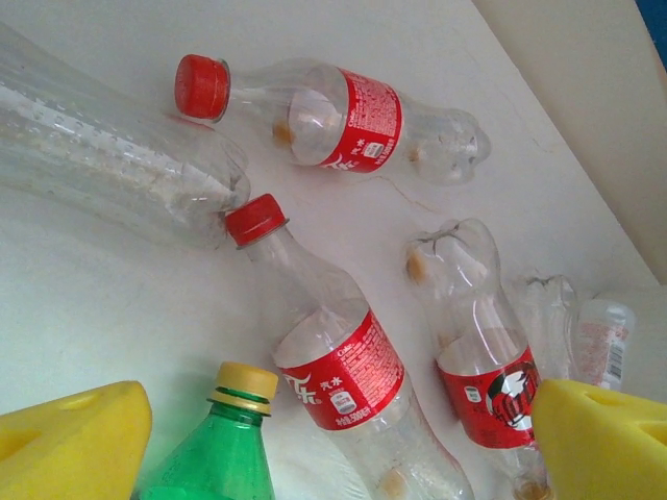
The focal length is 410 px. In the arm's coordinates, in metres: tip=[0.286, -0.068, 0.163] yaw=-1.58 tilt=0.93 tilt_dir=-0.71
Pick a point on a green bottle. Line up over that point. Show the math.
Green bottle: pixel (220, 458)
Spot straight below the gripper: (149, 368)
Error right in the picture ≈ 0.019 m
Error up in the picture ≈ -0.037 m
Picture right, in the arm's axes = (cos(yaw), sin(yaw)) = (cos(-1.58), sin(-1.58)) = (-0.009, -1.000)
Picture up, in the arm's axes = (-sin(yaw), cos(yaw)) = (1.000, -0.009)
Move = error right × picture right + error up × picture up = 0.019 × (-0.009, -1.000) + (-0.037) × (1.000, -0.009) = (-0.037, -0.019) m
Target = tip + move = (0.286, -0.068) + (-0.037, -0.019) = (0.249, -0.087) m
Distance to move = √((-0.037)² + (-0.019)²) = 0.042 m
Lined up to begin with (within 0.02 m)? 0.042 ≥ 0.02, so no
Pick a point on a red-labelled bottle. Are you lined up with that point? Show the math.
Red-labelled bottle: pixel (339, 365)
Spot straight below the gripper: (149, 368)
Error right in the picture ≈ 0.074 m
Error up in the picture ≈ 0.001 m
Picture right, in the arm's axes = (cos(yaw), sin(yaw)) = (cos(-1.58), sin(-1.58)) = (-0.009, -1.000)
Picture up, in the arm's axes = (-sin(yaw), cos(yaw)) = (1.000, -0.009)
Move = error right × picture right + error up × picture up = 0.074 × (-0.009, -1.000) + 0.001 × (1.000, -0.009) = (0.000, -0.074) m
Target = tip + move = (0.286, -0.068) + (0.000, -0.074) = (0.286, -0.142) m
Distance to move = √(0.000² + (-0.074)²) = 0.074 m
Lined up (within 0.02 m)? 0.074 ≥ 0.02, so no
